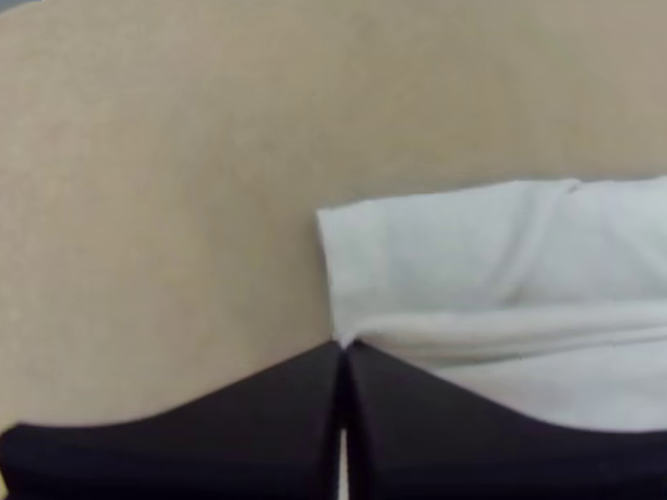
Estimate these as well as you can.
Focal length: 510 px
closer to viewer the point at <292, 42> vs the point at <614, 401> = The point at <614, 401>
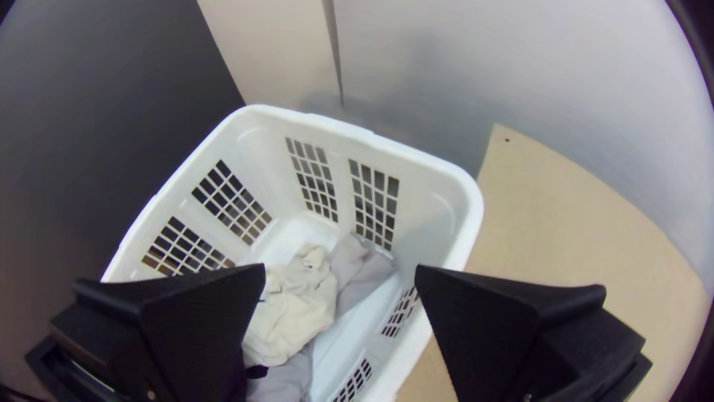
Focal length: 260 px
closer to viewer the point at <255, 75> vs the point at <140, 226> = The point at <140, 226>
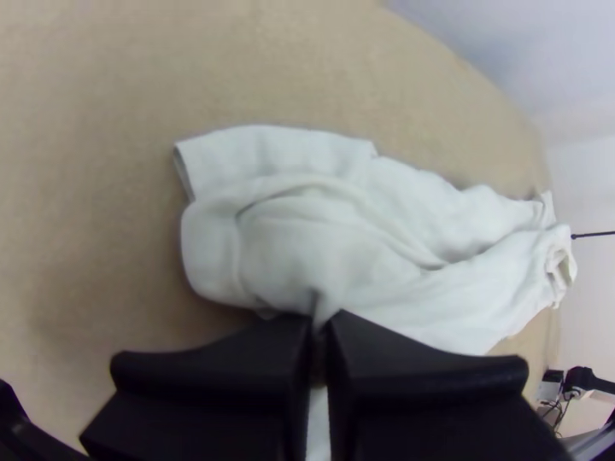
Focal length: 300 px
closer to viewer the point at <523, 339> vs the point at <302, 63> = The point at <302, 63>
